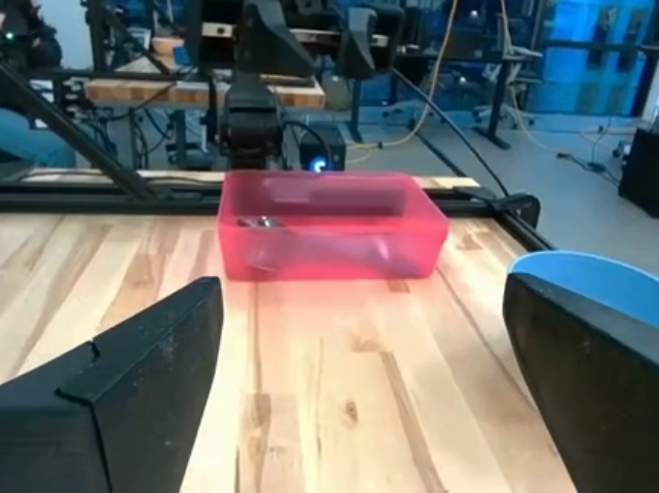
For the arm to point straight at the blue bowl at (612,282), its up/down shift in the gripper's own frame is 16.6 cm down.
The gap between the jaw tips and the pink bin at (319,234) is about 40.9 cm.
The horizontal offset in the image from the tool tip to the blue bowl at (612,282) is 25.7 cm to the right.
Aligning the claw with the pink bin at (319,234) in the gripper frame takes 2.2 cm to the left and 14.3 cm down.
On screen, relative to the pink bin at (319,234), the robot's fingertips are lower.
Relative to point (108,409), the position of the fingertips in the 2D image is higher.
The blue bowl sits 46.4 cm from the camera.
